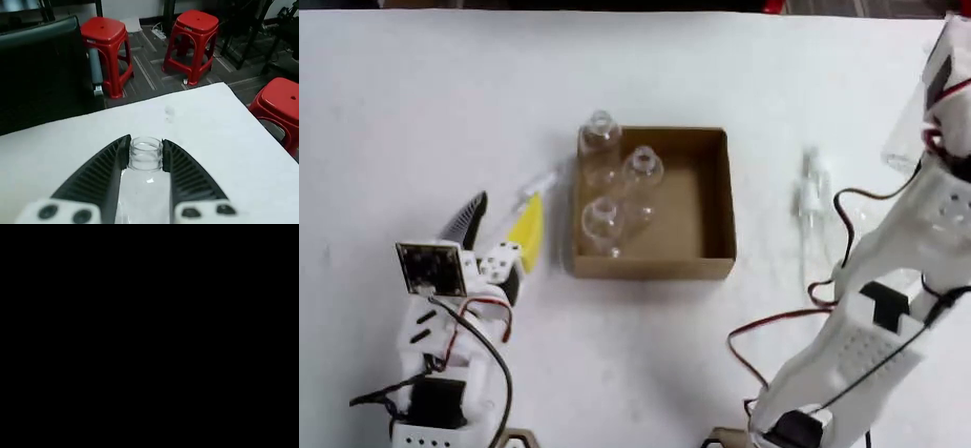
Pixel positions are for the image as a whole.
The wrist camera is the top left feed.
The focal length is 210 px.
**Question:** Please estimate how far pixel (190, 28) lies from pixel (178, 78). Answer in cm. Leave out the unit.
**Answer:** 40.8

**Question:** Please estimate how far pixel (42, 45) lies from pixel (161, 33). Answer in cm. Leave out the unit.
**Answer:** 169.8

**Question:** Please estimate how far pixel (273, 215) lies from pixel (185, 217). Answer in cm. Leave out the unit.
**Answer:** 38.2

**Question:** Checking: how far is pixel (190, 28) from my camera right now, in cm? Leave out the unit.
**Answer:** 134.0

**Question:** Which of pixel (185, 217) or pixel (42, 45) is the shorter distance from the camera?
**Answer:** pixel (185, 217)

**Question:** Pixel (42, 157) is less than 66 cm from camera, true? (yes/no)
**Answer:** Yes.

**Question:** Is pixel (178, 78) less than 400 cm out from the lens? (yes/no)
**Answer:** Yes.

